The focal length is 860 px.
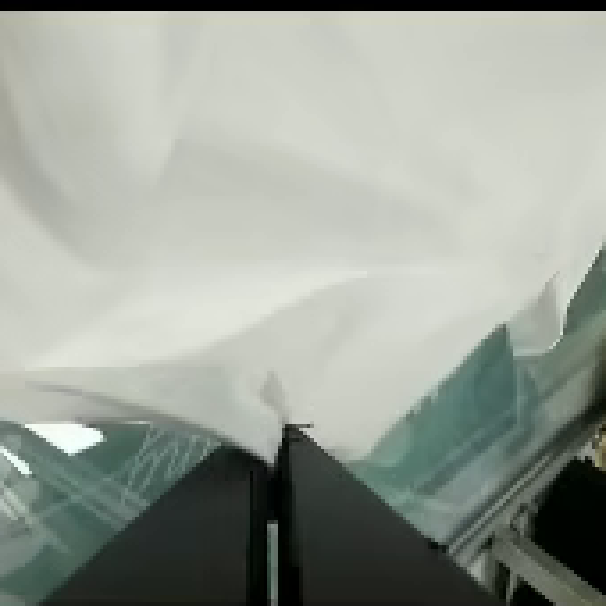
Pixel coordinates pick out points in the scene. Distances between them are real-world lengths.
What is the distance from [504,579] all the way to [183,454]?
1.358 ft

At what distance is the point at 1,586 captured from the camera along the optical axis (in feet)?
0.912

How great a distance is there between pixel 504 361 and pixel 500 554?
14.5cm

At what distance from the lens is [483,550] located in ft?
2.002

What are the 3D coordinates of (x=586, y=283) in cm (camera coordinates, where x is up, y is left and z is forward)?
(1.5, -21.6, 65.8)

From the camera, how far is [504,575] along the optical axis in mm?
657

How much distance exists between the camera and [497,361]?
56.2 cm

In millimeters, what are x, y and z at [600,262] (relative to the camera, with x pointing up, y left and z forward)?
(32, -231, 672)

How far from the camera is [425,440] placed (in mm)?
510

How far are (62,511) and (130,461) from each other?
31mm

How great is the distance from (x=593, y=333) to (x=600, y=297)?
0.033 metres

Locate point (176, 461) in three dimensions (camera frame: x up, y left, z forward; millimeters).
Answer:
(-62, 49, 331)

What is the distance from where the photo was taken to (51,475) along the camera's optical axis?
282 mm

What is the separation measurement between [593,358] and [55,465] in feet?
1.841

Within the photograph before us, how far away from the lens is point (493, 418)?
589mm

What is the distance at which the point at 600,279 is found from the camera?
0.686 metres

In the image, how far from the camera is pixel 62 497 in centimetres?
29.0
